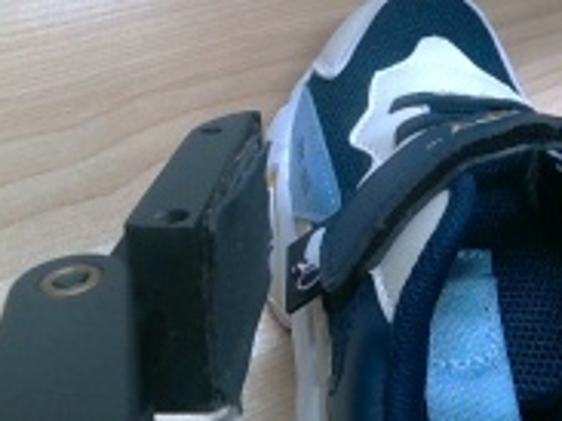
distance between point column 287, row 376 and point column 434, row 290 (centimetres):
9.8
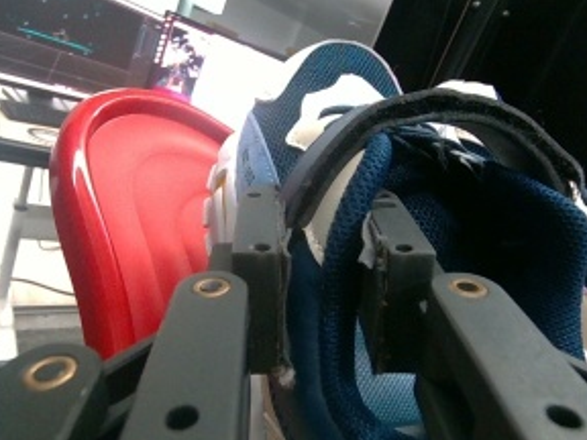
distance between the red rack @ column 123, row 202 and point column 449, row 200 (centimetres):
14.4
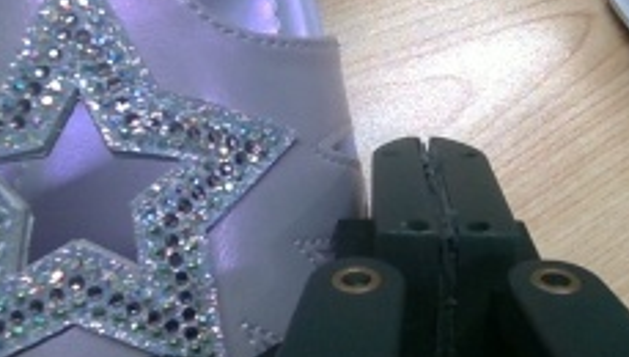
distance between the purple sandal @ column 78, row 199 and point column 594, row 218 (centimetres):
10.3
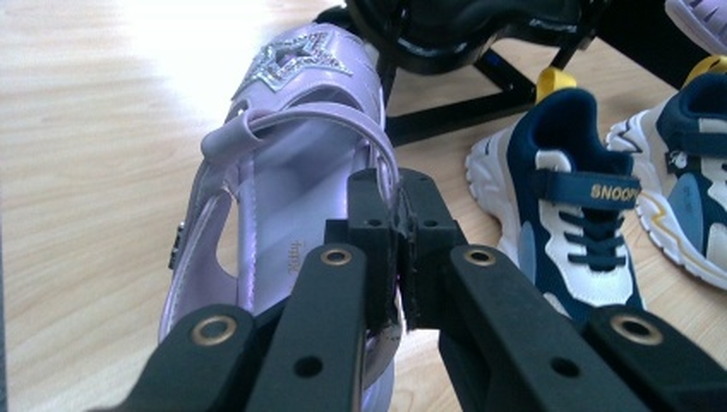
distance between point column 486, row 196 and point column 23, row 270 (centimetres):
32.3
